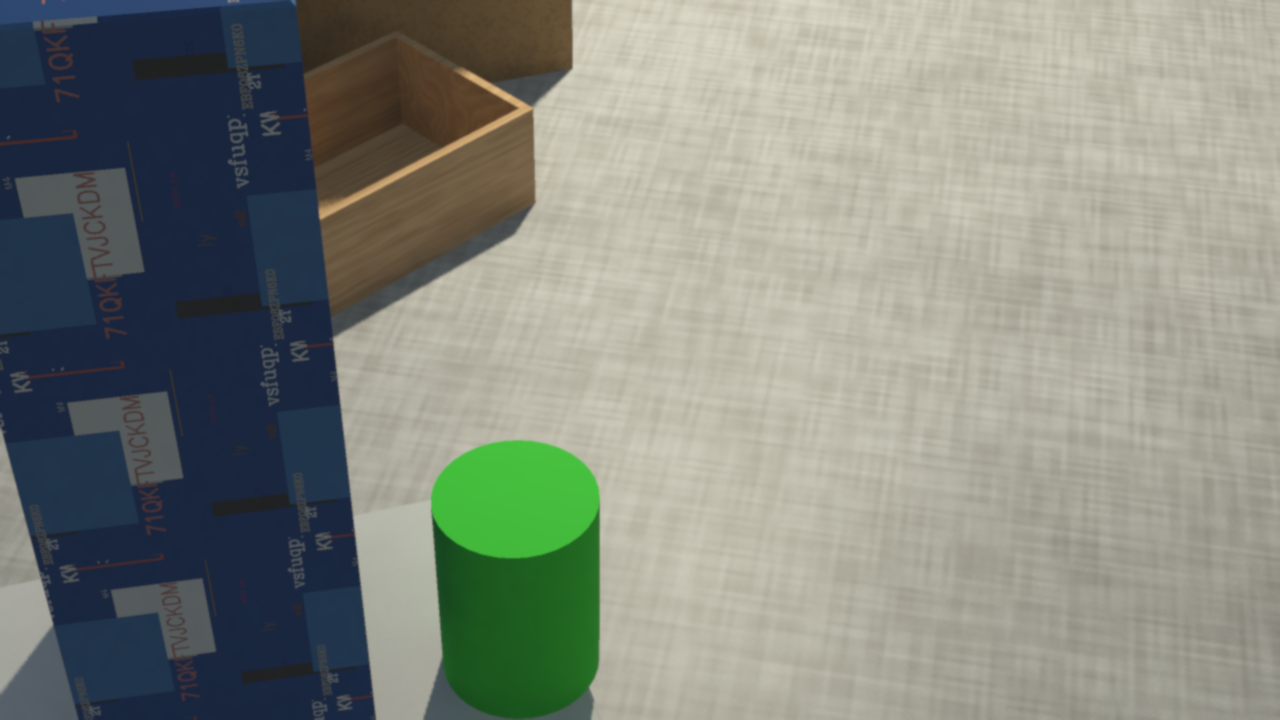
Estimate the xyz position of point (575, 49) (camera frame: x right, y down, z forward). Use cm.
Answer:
(-2.9, -14.0, 87.3)

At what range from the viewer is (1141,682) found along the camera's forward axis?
594 mm

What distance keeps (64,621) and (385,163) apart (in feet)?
1.350

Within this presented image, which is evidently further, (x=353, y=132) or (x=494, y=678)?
(x=353, y=132)

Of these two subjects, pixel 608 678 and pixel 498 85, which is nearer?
pixel 608 678

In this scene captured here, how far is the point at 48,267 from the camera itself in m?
0.351

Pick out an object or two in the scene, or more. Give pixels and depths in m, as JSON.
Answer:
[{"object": "cylinder", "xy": [518, 577], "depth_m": 0.427}]

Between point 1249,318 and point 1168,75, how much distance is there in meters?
0.173

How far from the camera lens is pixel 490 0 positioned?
0.825 metres

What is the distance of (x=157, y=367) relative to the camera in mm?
371

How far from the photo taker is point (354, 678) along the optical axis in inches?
17.22

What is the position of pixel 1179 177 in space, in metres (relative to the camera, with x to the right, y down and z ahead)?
(0.223, -0.076, 0.803)

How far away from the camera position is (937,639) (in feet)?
1.989

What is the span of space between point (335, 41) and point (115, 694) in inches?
17.25

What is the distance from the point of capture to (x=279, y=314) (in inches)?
14.49

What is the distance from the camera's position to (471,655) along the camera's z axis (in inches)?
17.66

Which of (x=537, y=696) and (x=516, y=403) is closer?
(x=537, y=696)

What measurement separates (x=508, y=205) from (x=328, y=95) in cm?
8.6
